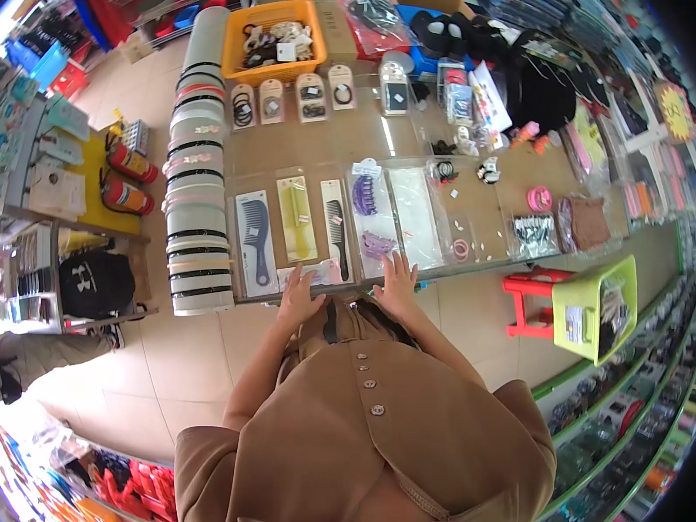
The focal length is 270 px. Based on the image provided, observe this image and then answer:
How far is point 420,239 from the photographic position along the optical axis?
2.171 feet

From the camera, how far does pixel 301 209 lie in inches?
24.92

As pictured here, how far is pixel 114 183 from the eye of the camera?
2.950 feet

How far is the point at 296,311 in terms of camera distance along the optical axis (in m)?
0.48

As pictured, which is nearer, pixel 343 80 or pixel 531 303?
pixel 343 80

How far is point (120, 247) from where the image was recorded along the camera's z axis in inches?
39.33

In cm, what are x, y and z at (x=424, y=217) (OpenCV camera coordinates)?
(20.0, -11.1, 66.8)

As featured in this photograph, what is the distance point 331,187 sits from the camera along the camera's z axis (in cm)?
65.1

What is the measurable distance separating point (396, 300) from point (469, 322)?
1156 mm

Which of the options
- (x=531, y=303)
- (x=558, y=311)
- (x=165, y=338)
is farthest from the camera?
(x=531, y=303)

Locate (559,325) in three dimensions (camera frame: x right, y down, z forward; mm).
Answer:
(972, 286, 907)

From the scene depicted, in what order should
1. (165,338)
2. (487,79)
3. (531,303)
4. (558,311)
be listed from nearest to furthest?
(487,79) → (558,311) → (165,338) → (531,303)

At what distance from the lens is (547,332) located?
1253mm

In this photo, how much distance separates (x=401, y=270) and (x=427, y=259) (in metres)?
0.14

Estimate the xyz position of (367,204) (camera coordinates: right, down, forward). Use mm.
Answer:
(47, -135, 634)

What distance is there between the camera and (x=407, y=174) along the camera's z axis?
2.184 ft

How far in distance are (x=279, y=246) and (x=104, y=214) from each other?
1.01m

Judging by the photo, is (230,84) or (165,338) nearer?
(230,84)

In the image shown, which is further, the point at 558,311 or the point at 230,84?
the point at 558,311

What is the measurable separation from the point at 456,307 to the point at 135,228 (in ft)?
6.25

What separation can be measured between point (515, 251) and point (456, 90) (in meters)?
0.51

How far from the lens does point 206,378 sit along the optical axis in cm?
126.1

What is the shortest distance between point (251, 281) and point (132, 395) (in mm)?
1535
